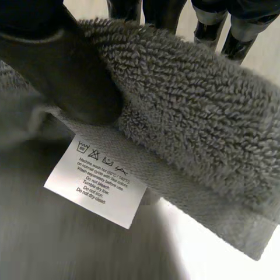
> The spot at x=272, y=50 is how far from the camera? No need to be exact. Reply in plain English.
The distance from the camera to the spot at x=272, y=50 is 49 cm.
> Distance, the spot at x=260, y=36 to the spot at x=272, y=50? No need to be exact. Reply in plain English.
In the real scene, the spot at x=260, y=36 and the spot at x=272, y=50 are separated by 4 cm, point to point.
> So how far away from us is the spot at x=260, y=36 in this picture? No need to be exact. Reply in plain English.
From the lens, the spot at x=260, y=36 is about 50 cm away.
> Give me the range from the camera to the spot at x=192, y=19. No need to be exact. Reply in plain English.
By my estimate, the spot at x=192, y=19 is 56 cm from the camera.
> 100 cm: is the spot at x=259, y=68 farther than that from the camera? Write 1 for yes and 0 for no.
0
